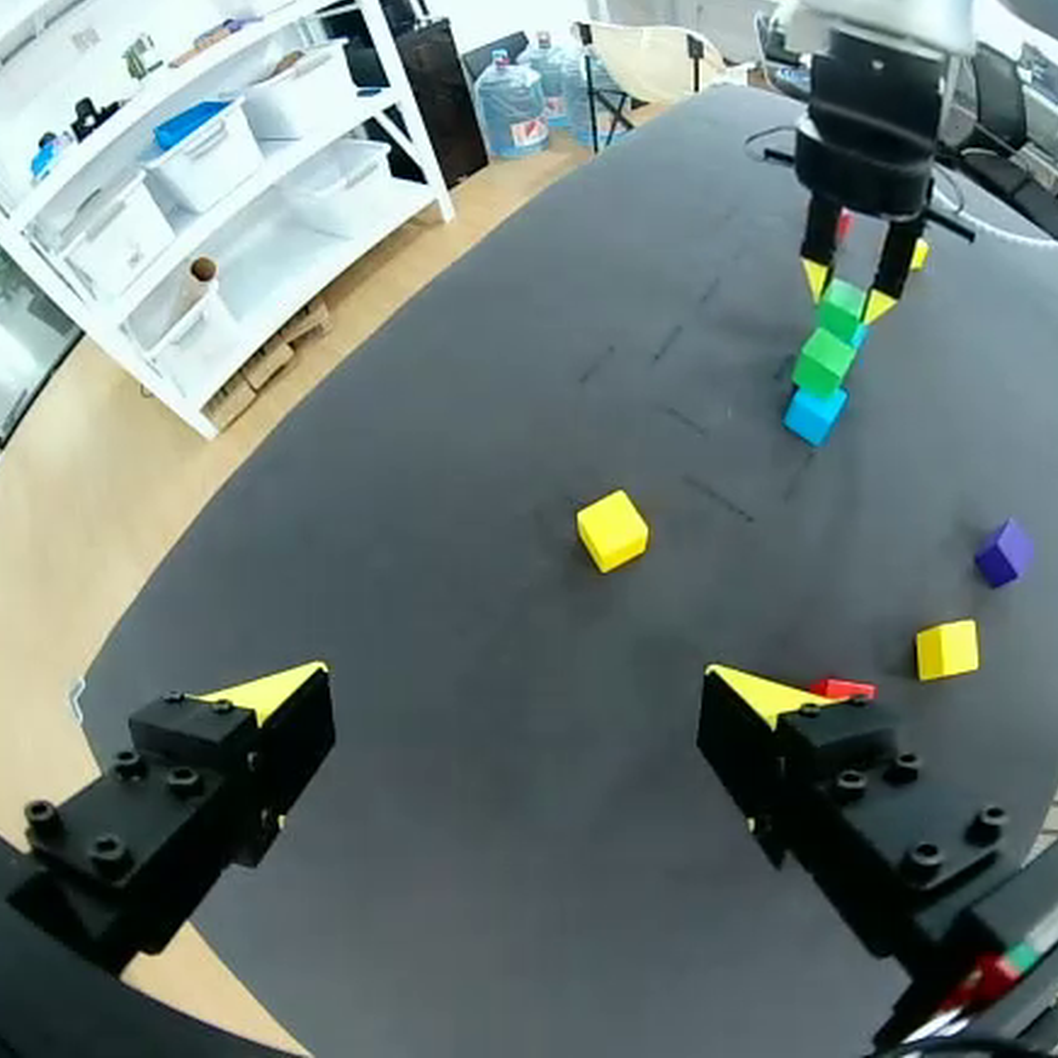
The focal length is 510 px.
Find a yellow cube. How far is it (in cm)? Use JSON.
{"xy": [612, 525], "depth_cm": 27.7}
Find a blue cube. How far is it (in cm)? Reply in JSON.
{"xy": [811, 416], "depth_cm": 28.6}
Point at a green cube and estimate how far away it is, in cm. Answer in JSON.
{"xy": [826, 355], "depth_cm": 26.4}
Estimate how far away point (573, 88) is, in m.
1.565
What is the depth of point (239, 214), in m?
1.518
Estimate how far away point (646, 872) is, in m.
0.216
